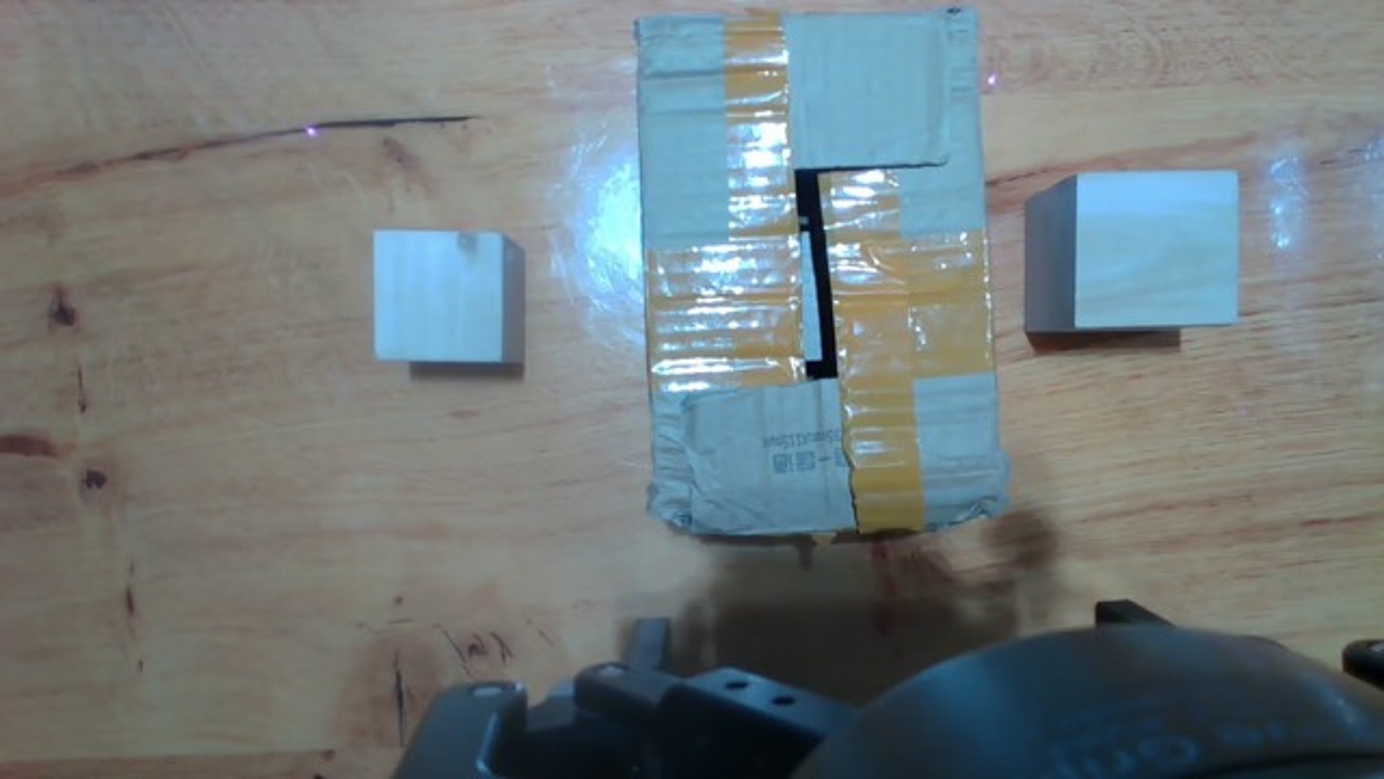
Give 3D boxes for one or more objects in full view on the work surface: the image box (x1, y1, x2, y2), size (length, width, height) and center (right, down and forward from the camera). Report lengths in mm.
- white wooden block: [1025, 171, 1239, 333]; [64, 57, 61]; [171, -52, 393] mm
- white wooden block: [374, 229, 525, 364]; [53, 50, 49]; [-95, -37, 403] mm

